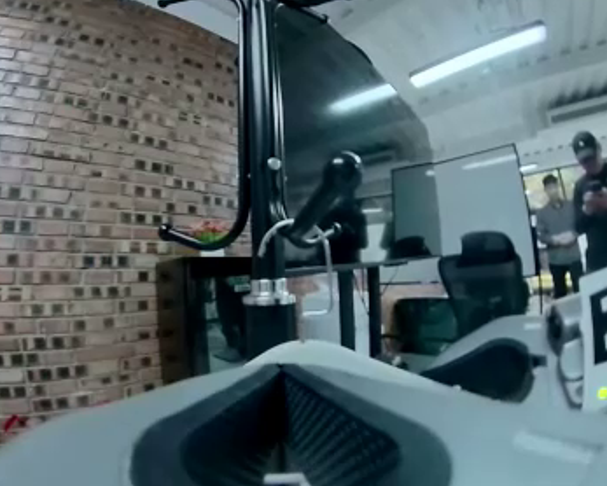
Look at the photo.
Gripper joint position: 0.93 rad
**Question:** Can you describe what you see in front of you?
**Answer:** I see an indoor room with a brick wall on the left, a black stand with curved hooks in front of a large dark screen, an office chair, and two people standing on the right.

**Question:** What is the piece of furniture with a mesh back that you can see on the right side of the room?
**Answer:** An office chair

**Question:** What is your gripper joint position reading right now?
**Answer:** My gripper joint position reads 0.93 rad.

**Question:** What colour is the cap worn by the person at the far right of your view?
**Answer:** Black

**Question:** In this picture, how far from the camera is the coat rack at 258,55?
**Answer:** 241 mm.

